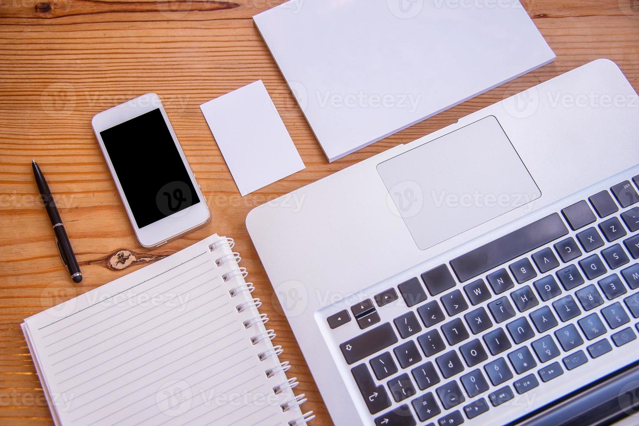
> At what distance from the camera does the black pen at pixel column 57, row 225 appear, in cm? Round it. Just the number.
50
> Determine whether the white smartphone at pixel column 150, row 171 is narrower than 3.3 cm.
Nope
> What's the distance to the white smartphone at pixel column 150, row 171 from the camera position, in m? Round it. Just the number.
0.50
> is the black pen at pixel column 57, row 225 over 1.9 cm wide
Nope
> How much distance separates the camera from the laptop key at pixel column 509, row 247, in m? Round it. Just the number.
0.48
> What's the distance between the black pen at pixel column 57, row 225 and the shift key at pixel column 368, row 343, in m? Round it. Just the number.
0.27
